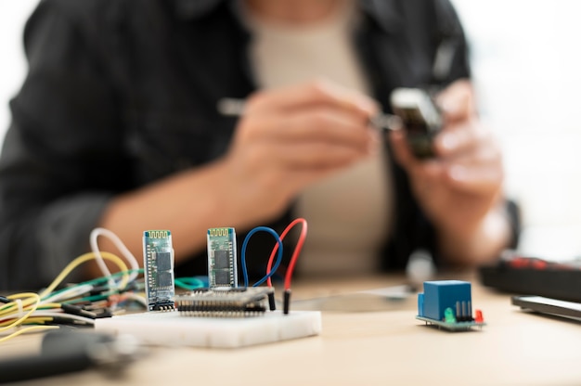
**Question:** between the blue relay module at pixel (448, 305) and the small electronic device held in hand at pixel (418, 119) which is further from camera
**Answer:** The small electronic device held in hand.

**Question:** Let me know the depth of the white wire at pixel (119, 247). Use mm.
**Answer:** 580 mm.

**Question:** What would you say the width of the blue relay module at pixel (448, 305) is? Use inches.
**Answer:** 0.9 in.

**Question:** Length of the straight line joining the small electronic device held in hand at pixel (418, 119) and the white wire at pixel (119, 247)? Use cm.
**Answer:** 25.7 cm.

